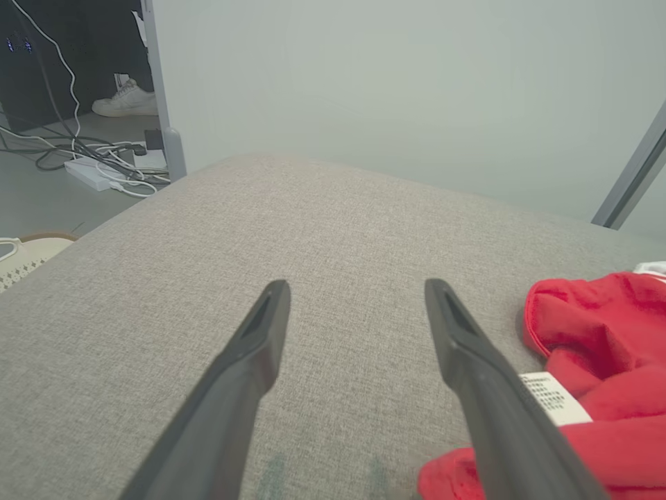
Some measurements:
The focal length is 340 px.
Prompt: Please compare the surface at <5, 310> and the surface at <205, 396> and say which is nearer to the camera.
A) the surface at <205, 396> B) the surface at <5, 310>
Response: A

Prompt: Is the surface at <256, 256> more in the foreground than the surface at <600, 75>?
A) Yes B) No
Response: A

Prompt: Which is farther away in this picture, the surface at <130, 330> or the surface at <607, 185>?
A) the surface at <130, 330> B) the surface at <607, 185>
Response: B

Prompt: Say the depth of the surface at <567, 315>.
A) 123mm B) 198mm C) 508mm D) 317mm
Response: B

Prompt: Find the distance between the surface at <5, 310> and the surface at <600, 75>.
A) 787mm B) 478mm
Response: A

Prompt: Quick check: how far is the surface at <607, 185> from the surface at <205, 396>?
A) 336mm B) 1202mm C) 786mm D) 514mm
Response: C

